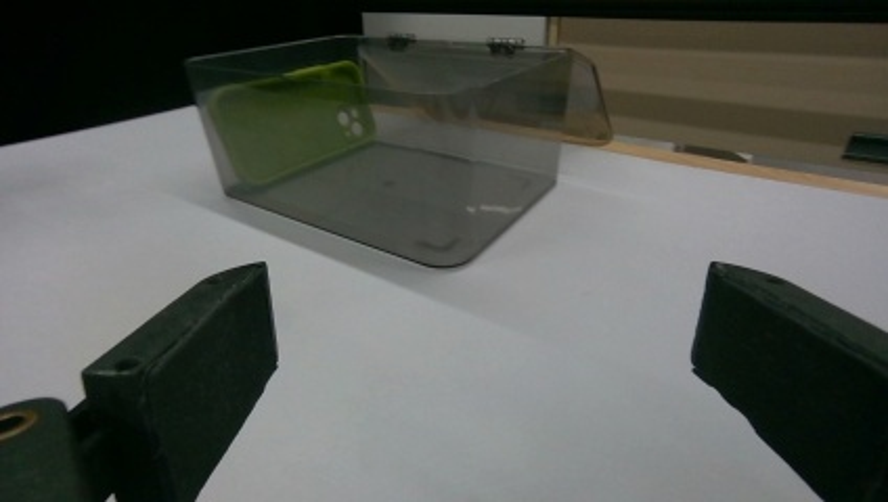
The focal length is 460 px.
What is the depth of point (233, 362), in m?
0.077
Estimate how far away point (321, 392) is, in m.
0.184
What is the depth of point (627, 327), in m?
0.213
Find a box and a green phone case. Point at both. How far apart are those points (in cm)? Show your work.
Box: at (384, 139), depth: about 23.4 cm
Green phone case: at (294, 118), depth: about 26.3 cm
Gap in the image plane: about 5.9 cm
Depth gap = 26.3 - 23.4 = 2.9 cm
Straight-line distance = sqrt(gap in the image plane^2 + depth gap^2) = sqrt(5.9^2 + 2.9^2) = 6.6 cm
